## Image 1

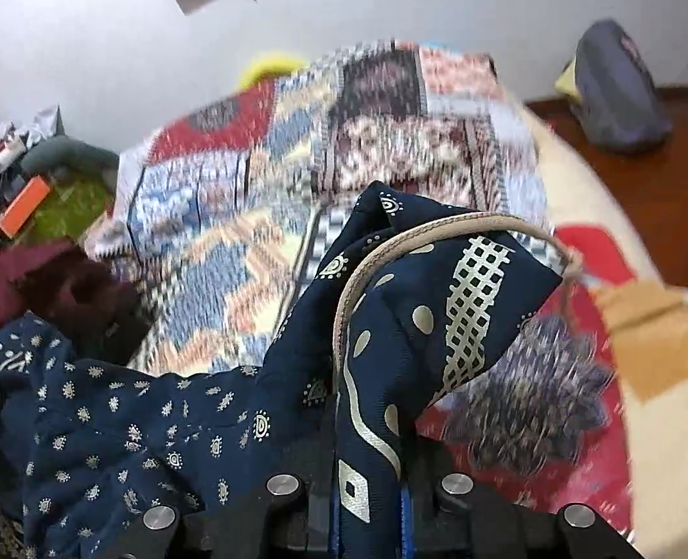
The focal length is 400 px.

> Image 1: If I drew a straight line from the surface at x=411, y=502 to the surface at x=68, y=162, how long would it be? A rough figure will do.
approximately 190 cm
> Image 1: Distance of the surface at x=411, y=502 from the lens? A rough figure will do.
approximately 7 cm
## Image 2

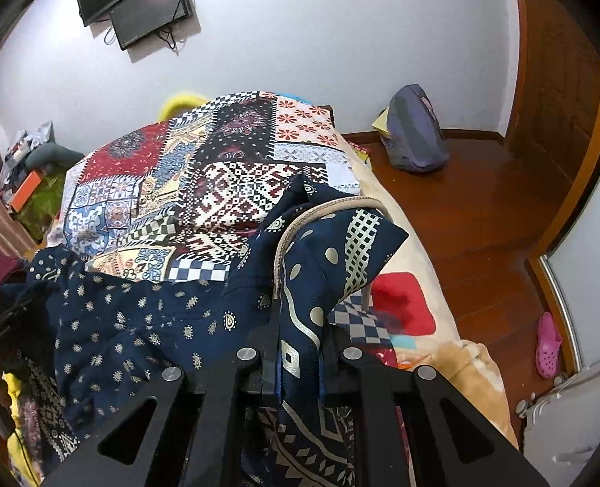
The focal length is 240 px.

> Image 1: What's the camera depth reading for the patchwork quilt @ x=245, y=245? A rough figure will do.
approximately 41 cm
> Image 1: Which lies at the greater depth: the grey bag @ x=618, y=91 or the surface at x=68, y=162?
the surface at x=68, y=162
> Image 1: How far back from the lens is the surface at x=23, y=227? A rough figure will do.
approximately 127 cm
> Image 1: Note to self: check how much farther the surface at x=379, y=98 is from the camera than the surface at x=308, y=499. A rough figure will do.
approximately 45 cm
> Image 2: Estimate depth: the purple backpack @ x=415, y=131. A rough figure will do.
approximately 99 cm
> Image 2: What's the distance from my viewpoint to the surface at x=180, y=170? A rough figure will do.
approximately 38 cm
